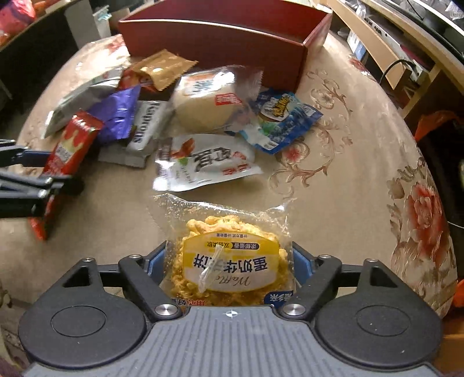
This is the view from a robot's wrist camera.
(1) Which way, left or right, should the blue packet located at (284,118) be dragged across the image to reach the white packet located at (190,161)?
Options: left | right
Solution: left
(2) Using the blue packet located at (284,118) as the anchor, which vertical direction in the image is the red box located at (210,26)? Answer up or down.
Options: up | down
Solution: up
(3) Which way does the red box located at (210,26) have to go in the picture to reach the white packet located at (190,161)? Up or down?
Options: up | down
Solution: down
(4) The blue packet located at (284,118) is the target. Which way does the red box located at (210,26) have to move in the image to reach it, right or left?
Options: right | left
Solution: right
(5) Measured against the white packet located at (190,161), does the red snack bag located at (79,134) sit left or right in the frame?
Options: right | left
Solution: left
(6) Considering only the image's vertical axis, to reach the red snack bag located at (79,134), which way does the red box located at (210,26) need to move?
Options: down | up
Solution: down
